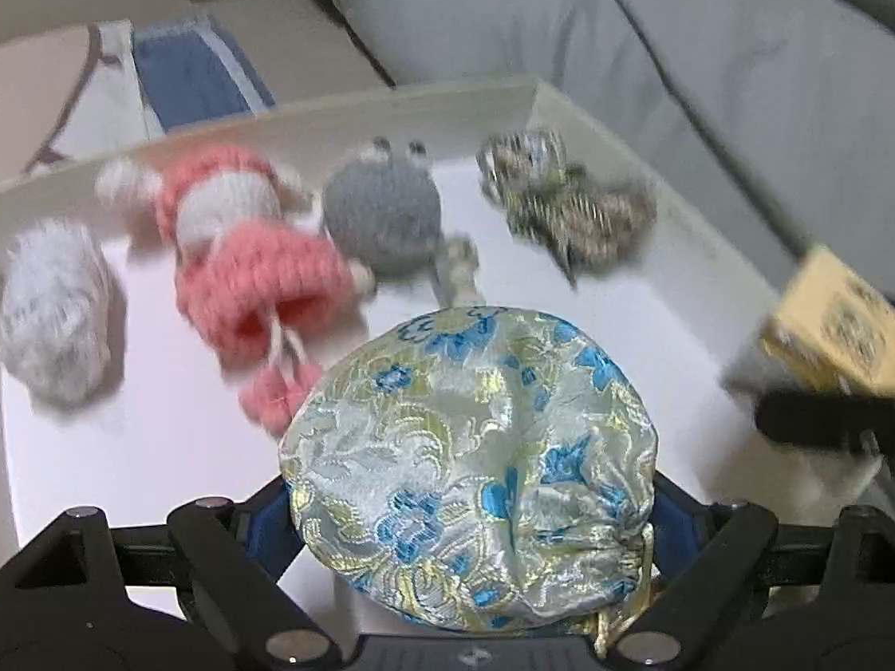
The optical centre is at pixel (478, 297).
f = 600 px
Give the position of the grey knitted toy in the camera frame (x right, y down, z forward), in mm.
[-36, -55, 235]

